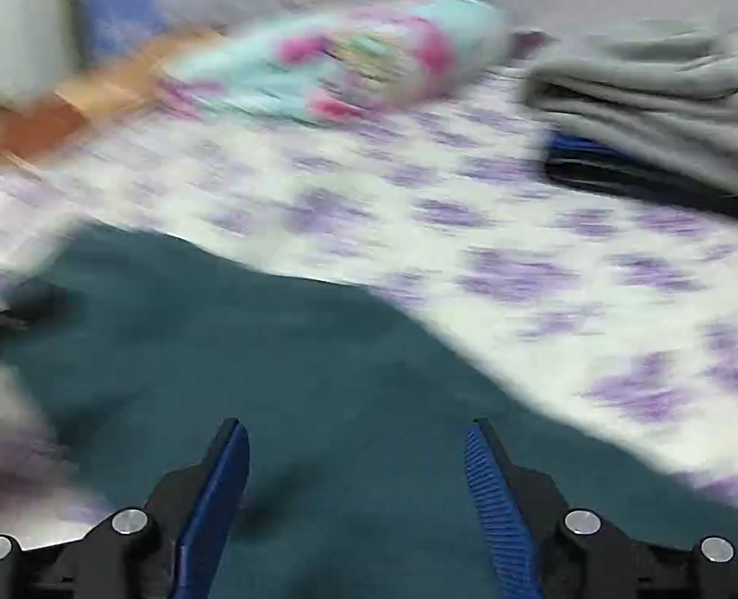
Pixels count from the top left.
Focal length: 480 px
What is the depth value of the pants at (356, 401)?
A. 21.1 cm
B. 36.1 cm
A. 21.1 cm

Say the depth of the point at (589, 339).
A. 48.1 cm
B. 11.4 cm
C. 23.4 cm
C. 23.4 cm

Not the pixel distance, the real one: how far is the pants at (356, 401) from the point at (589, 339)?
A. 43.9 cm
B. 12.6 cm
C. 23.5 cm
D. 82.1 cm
B. 12.6 cm

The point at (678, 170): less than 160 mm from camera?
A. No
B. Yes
A. No

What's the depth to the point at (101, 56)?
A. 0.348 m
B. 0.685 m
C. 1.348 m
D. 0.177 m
C. 1.348 m

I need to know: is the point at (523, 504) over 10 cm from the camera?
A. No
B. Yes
A. No

